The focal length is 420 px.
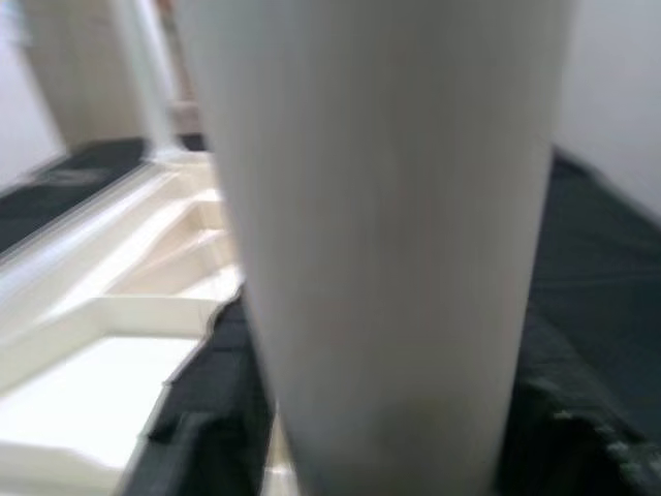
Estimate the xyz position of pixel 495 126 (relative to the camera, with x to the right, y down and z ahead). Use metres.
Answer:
(0.019, -0.013, 0.048)

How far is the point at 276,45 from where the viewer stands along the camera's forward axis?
0.045 metres

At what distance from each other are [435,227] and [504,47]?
2.1 cm

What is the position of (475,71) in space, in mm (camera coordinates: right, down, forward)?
(15, -18, 44)

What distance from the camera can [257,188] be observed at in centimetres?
5.5

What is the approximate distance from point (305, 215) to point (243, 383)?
0.027 metres

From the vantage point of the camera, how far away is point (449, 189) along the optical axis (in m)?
0.049

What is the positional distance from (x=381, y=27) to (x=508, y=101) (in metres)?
0.017

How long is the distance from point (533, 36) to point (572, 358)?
45mm

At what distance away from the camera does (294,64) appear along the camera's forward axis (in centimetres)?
4.5

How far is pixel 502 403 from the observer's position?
5.8 centimetres

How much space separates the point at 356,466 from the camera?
0.059 metres

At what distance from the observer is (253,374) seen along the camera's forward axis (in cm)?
6.5

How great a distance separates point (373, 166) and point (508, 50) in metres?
0.019

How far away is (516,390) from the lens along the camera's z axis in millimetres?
59

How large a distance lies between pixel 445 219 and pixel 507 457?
38mm

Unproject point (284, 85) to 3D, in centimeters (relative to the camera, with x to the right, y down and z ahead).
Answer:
(-0.5, -1.8, 4.7)

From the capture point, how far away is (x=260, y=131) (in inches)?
1.99
